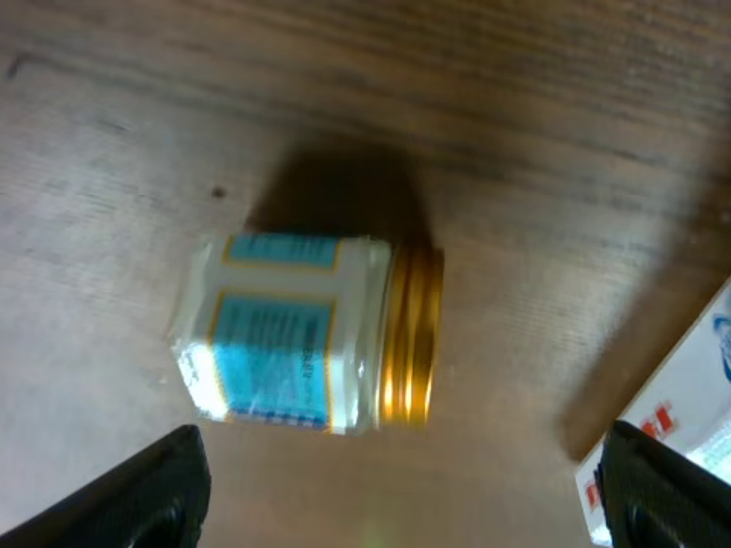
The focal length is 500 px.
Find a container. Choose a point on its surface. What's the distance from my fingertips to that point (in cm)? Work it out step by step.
Where the fingertips would meet: pixel (403, 450), depth ≈ 9.5 cm
Container: pixel (306, 321), depth ≈ 9.0 cm
Forward = object depth − fingertip depth = 9.0 − 9.5 = -0.5 cm
Right of the fingertips ≈ -1.7 cm
Down from the fingertips ≈ -2.5 cm
Straight-line distance = √(forward² + right² + down²) = √((-0.5)² + (-1.7)² + (-2.5)²) = 3.1 cm
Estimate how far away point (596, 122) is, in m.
0.100
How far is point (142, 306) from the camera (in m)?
0.139
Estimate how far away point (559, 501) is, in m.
0.183
